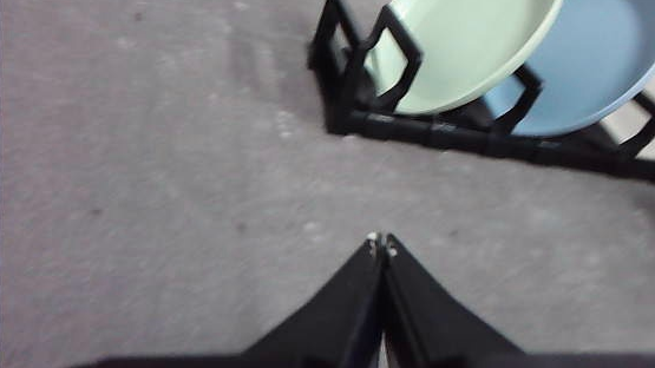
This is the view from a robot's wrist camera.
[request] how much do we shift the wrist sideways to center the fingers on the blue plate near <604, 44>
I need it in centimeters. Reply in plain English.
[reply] Just about 20.1 cm to the right.
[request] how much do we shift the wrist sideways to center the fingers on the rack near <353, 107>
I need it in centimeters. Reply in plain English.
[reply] Just about 2.2 cm to the left.
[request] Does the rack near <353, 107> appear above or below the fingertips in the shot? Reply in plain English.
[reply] The rack near <353, 107> appears above the fingertips in the shot.
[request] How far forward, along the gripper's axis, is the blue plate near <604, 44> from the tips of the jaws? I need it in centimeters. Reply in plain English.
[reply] 37.2 cm along the approach axis.
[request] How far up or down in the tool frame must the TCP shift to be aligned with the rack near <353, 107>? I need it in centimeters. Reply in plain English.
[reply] The gripper should go 4.6 cm down.
